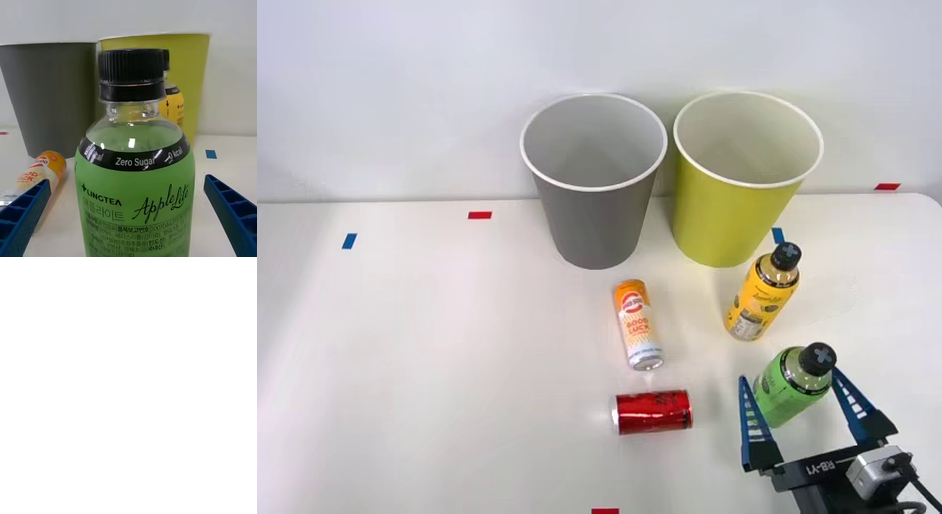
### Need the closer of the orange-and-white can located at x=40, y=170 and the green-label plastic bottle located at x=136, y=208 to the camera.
green-label plastic bottle

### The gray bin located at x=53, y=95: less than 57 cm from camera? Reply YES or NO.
YES.

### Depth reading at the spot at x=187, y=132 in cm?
38.3

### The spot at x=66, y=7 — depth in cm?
44.8

